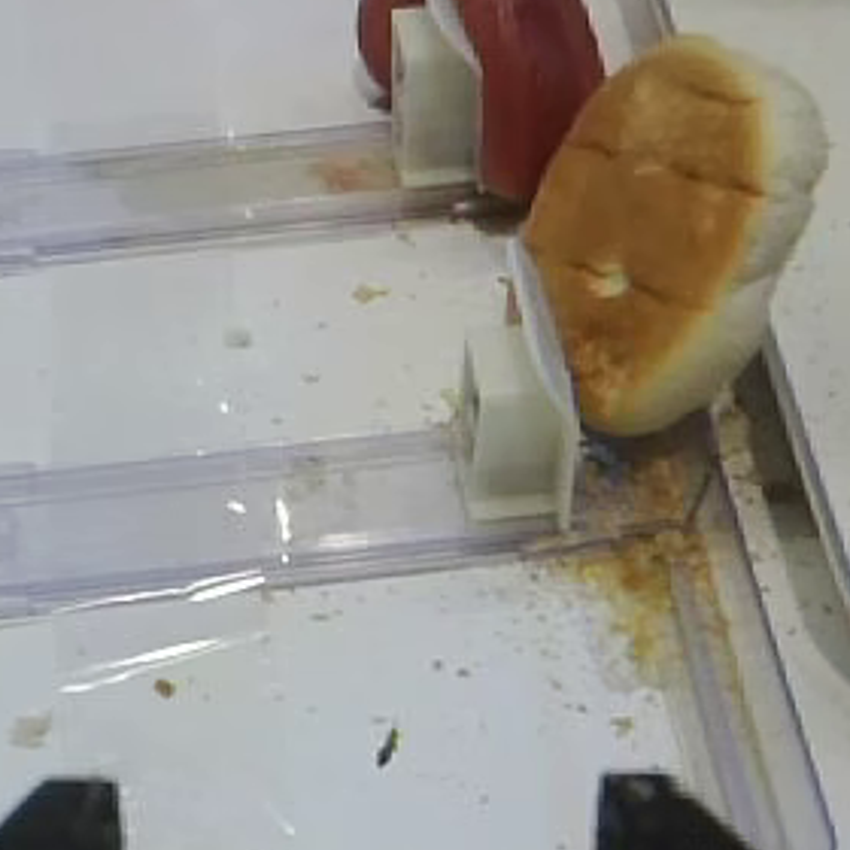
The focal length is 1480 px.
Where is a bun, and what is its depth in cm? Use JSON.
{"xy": [669, 210], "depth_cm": 33.1}
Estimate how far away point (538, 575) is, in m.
0.352
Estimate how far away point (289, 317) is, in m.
0.400
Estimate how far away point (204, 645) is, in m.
0.346
